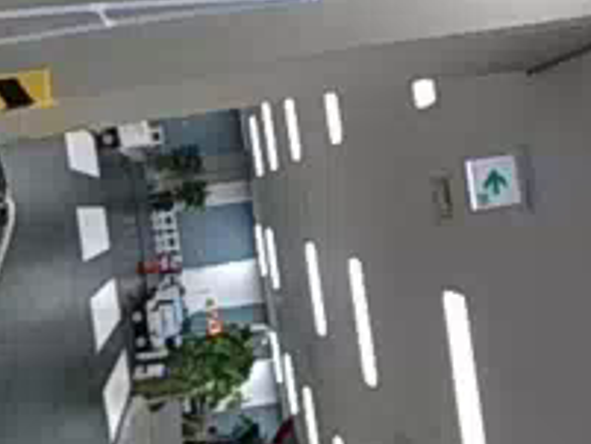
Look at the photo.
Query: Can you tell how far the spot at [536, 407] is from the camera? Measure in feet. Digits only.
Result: 10.9
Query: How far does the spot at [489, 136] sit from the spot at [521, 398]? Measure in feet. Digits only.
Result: 4.4
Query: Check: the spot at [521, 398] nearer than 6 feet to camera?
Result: No.
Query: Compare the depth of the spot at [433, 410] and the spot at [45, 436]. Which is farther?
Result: spot at [433, 410]
